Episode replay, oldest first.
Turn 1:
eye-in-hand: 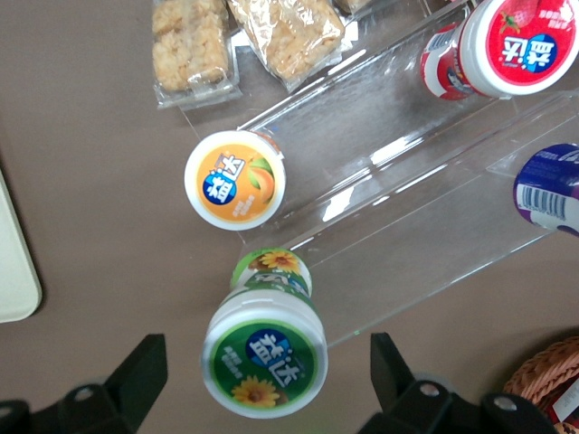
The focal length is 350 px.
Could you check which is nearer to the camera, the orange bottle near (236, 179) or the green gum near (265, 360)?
The green gum sits closer.
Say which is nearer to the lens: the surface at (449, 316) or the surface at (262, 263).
That would be the surface at (262, 263).
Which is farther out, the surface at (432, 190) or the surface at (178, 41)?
The surface at (178, 41) is the more distant one.
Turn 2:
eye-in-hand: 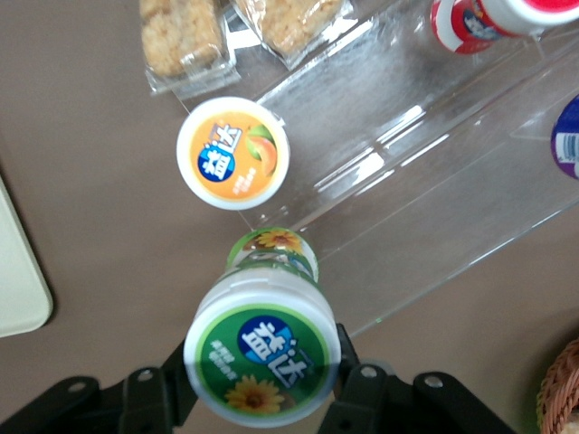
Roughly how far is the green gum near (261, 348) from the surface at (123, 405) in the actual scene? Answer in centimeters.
Approximately 4.2 cm.
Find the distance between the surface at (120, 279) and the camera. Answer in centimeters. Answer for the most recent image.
The camera is 37.0 cm from the surface at (120, 279).
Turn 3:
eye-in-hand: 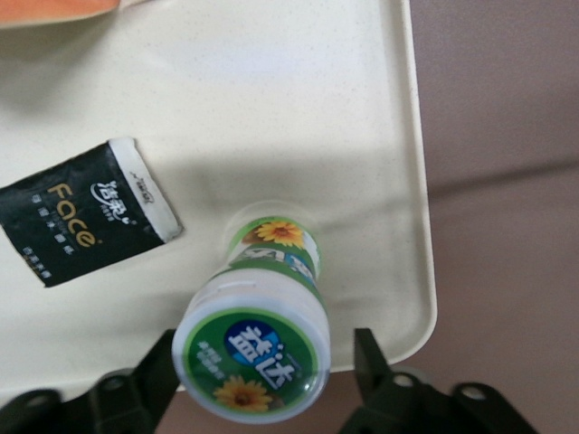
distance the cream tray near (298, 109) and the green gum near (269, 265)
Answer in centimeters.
It's about 8.0 cm.
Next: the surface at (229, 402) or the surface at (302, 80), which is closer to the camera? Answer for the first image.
Looks like the surface at (229, 402).
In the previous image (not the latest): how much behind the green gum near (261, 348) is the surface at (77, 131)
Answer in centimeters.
21.9 cm farther.
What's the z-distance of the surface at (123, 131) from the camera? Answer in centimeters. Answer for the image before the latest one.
The depth is 33.4 cm.
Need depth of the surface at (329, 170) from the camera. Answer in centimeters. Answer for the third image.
Maybe 17.6 cm.
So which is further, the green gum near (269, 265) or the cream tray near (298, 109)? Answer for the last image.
The cream tray sits farther back.
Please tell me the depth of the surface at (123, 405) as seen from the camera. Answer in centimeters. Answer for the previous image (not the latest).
Somewhere near 9.3 cm.
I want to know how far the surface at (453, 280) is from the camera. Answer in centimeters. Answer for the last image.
Roughly 19.4 cm from the viewpoint.
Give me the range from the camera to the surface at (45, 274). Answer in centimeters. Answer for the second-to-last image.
About 37.0 cm from the camera.
